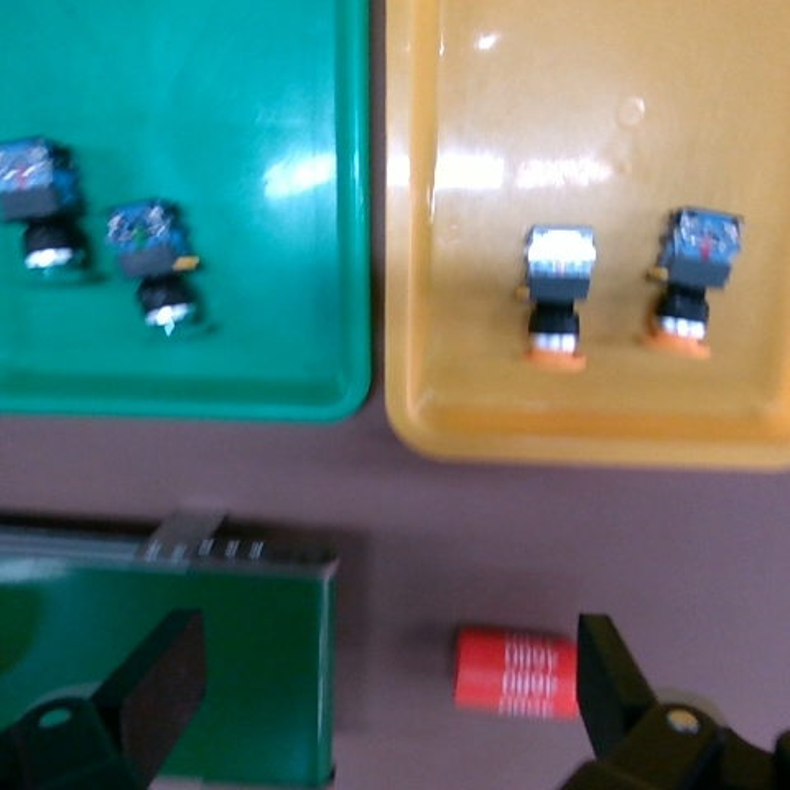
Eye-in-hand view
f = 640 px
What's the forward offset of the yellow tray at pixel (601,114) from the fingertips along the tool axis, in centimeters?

Looks like 21.1 cm.

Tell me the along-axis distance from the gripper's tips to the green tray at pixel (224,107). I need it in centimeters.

Around 21.9 cm forward.

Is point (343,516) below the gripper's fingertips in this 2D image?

No.

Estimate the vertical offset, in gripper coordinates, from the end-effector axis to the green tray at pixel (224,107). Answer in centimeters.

The up/down move of the end effector in its own frame that lines it up with the green tray at pixel (224,107) is 20.0 cm up.

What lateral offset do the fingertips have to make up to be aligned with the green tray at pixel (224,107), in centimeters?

Roughly 10.8 cm left for the green tray at pixel (224,107).

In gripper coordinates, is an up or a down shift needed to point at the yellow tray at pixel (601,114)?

For pointing at the yellow tray at pixel (601,114), the required vertical shift in the end effector's frame is up.

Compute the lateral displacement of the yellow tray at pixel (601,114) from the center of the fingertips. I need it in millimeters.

It's 103 mm right.

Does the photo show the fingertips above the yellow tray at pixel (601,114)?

No.

